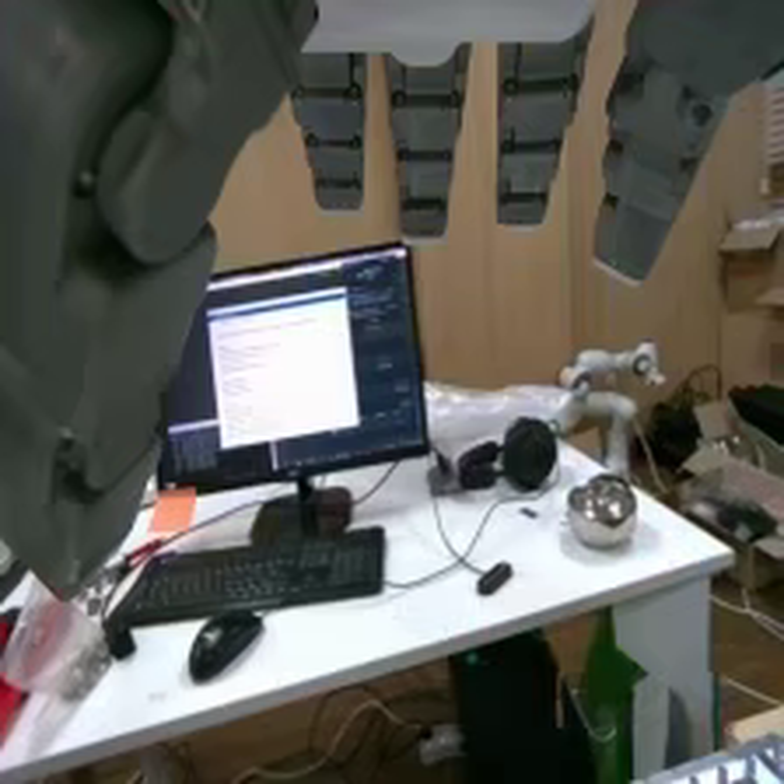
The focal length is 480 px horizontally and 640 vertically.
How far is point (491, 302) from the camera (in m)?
2.627
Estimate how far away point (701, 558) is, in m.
0.716
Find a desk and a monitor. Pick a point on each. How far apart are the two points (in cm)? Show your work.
Desk: at (411, 631), depth: about 66.6 cm
Monitor: at (295, 365), depth: about 95.6 cm
Offset across the image: about 36.5 cm
Depth offset = 95.6 - 66.6 = 29.0 cm
Total distance = sqrt(offset across the image^2 + depth offset^2) = sqrt(36.5^2 + 29.0^2) = 46.6 cm
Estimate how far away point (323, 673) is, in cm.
62.0
